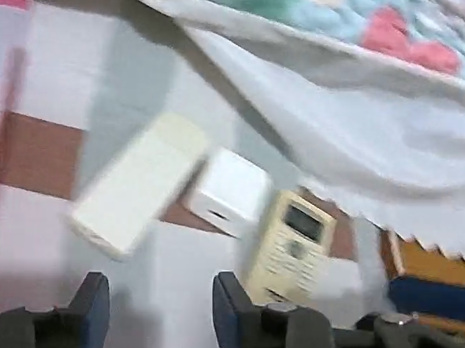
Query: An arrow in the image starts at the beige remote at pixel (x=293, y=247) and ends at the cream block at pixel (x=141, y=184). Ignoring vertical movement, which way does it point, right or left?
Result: Left.
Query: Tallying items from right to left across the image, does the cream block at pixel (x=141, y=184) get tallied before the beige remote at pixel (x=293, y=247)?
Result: No.
